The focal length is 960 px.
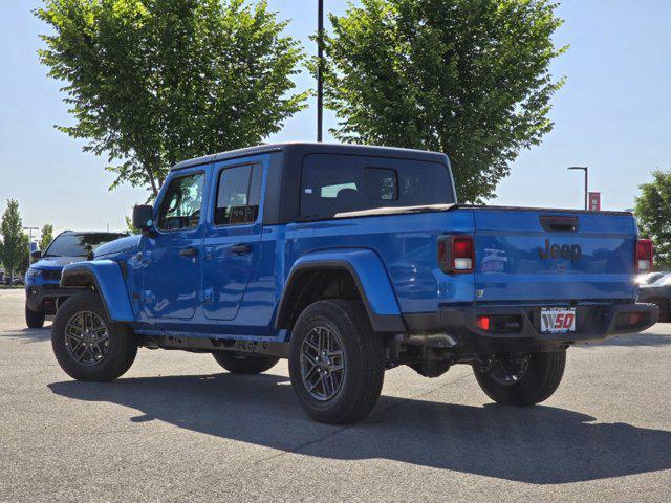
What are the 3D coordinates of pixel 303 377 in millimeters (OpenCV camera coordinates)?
(-236, 931, 7047)

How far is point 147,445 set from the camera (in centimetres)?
596

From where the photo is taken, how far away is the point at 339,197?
308 inches

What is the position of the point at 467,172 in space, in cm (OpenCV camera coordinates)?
(332, -200, 2416)

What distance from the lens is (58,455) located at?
18.5ft

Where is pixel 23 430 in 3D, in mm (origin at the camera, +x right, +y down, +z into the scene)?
(-2119, 1215, 6496)

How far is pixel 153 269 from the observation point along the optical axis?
891cm

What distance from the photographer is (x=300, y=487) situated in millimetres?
4812

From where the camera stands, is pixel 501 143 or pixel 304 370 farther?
pixel 501 143

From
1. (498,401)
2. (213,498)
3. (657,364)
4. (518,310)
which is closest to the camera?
(213,498)

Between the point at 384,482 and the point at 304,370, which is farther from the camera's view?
the point at 304,370

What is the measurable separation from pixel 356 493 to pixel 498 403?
3.60 meters

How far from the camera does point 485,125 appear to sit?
945 inches

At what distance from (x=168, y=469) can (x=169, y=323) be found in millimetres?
3550

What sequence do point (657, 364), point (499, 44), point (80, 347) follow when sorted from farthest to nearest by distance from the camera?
1. point (499, 44)
2. point (657, 364)
3. point (80, 347)

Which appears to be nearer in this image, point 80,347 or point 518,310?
point 518,310

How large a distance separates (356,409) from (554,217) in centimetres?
189

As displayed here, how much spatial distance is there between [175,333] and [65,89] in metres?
19.7

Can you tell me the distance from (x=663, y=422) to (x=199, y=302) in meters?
3.86

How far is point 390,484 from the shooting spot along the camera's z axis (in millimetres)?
4887

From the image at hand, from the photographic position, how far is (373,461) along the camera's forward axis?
5.50 meters

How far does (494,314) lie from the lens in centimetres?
610

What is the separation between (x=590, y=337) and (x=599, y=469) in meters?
1.52
